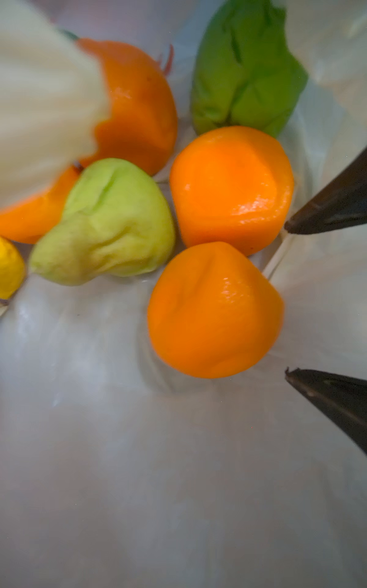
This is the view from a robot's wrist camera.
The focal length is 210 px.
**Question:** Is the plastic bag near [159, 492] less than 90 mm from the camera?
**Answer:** nope

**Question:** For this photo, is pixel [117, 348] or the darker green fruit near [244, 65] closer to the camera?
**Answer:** the darker green fruit near [244, 65]

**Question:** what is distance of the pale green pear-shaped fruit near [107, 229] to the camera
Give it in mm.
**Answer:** 115 mm

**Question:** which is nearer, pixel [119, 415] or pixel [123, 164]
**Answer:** pixel [123, 164]

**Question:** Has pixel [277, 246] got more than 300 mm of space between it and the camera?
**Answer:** nope

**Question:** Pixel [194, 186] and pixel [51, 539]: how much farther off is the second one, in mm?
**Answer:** 45 mm

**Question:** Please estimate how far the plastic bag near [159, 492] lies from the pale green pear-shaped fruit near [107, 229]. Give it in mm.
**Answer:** 190 mm

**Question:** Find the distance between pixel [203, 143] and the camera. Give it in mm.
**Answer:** 122 mm

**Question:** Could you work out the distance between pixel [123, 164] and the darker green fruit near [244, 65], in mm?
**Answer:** 77 mm

